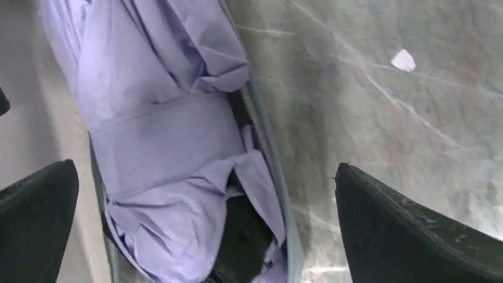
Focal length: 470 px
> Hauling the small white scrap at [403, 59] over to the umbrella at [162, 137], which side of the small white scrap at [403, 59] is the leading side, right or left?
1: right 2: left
2
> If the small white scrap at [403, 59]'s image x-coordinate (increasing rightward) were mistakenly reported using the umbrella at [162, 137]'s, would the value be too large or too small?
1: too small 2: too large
1
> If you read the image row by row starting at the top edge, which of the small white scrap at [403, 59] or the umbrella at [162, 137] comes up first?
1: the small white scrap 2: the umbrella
1
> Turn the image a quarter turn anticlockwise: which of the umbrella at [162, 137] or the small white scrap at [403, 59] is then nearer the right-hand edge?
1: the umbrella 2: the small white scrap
1
